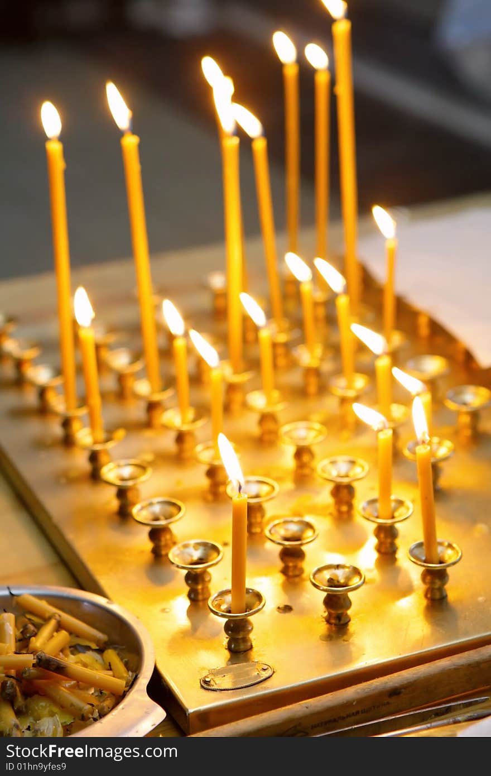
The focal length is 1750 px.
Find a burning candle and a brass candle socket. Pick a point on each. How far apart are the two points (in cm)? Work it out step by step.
Burning candle: at (138, 233), depth: about 108.7 cm
Brass candle socket: at (435, 569), depth: about 88.1 cm
Offset in the image plane: about 24.8 cm
Depth offset = 108.7 - 88.1 = 20.6 cm
Total distance = sqrt(offset in the image plane^2 + depth offset^2) = sqrt(24.8^2 + 20.6^2) = 32.2 cm
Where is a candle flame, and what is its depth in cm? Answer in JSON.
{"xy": [230, 461], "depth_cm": 82.4}
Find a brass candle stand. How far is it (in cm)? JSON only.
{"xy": [236, 620], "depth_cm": 85.5}
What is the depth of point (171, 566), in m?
0.93
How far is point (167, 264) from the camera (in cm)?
137.4
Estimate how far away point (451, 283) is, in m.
1.24
